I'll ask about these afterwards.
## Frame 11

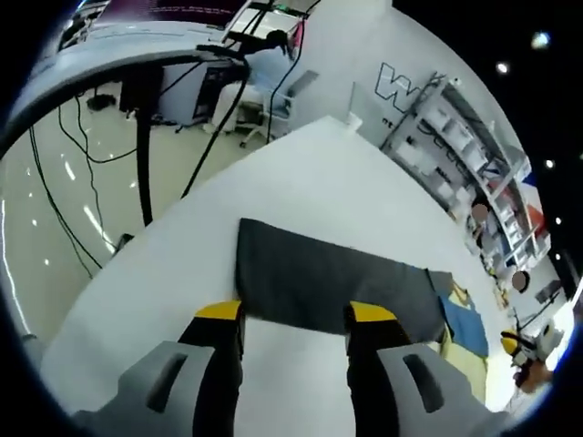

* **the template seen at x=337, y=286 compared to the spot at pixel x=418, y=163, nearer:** the template seen at x=337, y=286
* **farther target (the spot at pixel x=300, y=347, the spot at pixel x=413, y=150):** the spot at pixel x=413, y=150
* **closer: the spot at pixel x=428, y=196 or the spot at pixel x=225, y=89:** the spot at pixel x=428, y=196
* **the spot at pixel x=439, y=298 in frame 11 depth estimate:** 25.2 centimeters
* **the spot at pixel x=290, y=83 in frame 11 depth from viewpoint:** 174.6 centimeters
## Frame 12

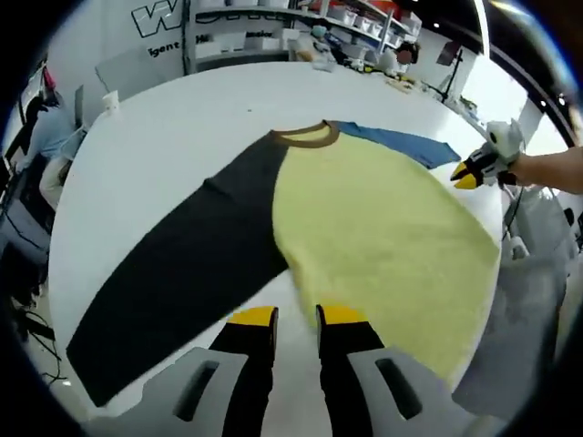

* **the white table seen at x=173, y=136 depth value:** 28.0 centimeters
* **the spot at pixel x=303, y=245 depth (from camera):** 19.2 centimeters
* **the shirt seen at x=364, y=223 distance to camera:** 21.9 centimeters
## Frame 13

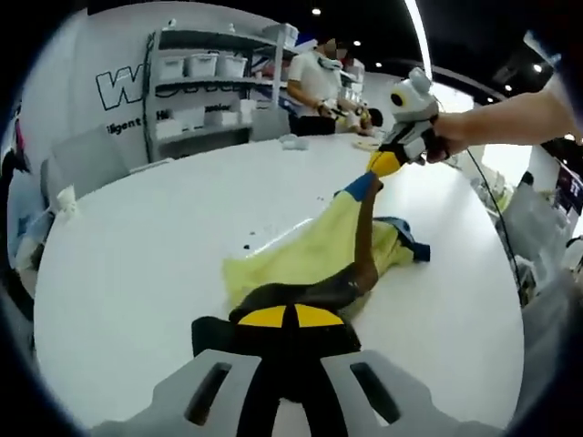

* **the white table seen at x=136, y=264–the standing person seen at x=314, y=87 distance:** 145.3 centimeters
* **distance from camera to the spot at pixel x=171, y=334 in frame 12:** 12.1 centimeters
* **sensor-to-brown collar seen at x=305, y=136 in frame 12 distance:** 30.5 centimeters
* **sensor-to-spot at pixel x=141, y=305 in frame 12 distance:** 12.7 centimeters
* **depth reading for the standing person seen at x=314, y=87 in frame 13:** 117.5 centimeters
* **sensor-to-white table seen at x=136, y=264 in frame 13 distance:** 21.9 centimeters
